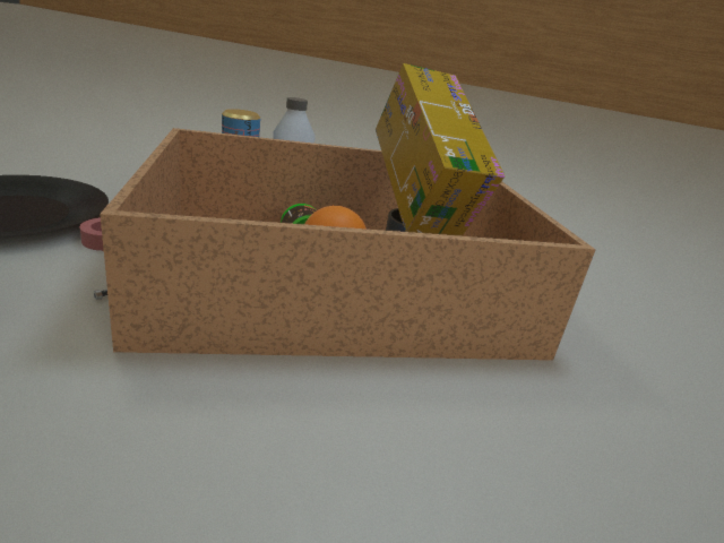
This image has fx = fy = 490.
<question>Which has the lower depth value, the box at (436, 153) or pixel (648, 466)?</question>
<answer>From the camera's viewpoint, the closer of the box at (436, 153) and pixel (648, 466) is pixel (648, 466).</answer>
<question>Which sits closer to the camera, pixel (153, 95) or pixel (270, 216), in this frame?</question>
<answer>Comparing pixel (153, 95) with pixel (270, 216), the nearer to the camera is pixel (270, 216).</answer>
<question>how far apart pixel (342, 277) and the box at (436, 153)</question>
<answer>Pixel (342, 277) and the box at (436, 153) sit about 14.9 centimeters from each other.</answer>
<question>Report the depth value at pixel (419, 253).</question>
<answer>Pixel (419, 253) is at a depth of 40.7 centimeters.</answer>
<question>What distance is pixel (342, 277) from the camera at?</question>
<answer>The distance between the lens and pixel (342, 277) is 40.5 centimeters.</answer>
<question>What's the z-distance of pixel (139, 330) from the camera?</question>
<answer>The scene depth at pixel (139, 330) is 39.8 centimeters.</answer>
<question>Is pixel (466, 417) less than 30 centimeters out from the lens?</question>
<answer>no</answer>
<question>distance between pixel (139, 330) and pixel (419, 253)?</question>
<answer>The straight-line distance between pixel (139, 330) and pixel (419, 253) is 23.4 centimeters.</answer>
